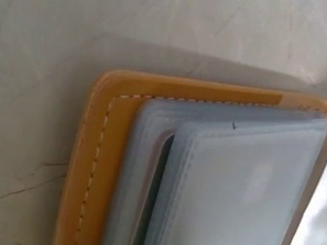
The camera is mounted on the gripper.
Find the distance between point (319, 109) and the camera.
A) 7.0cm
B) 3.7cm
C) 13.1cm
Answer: C) 13.1cm
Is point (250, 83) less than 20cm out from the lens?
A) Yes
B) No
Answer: A) Yes
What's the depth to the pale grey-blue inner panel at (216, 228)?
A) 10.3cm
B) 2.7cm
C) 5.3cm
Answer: A) 10.3cm
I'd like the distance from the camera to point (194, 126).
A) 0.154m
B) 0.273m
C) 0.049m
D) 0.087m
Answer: D) 0.087m
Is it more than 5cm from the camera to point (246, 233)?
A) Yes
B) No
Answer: A) Yes
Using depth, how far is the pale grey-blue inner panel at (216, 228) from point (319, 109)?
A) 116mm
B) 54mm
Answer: B) 54mm
